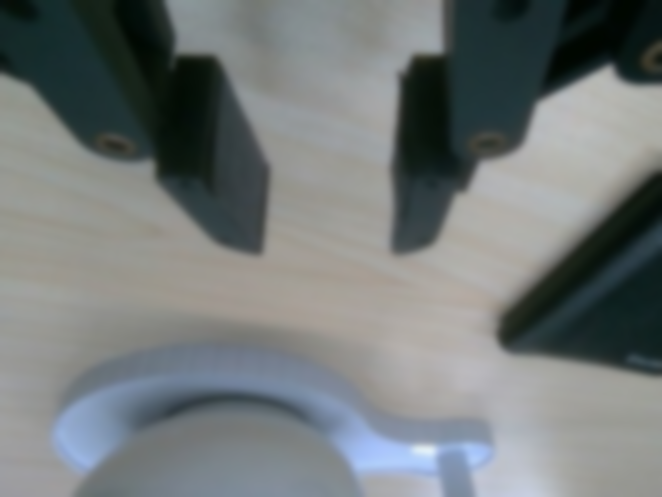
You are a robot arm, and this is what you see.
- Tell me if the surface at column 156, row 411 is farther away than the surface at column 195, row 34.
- Yes
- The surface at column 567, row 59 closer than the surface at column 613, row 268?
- Yes
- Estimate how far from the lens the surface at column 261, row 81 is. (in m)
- 0.124 m
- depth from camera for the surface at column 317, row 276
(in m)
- 0.179 m
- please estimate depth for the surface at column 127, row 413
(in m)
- 0.220 m
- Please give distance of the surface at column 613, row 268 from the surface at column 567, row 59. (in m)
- 0.130 m
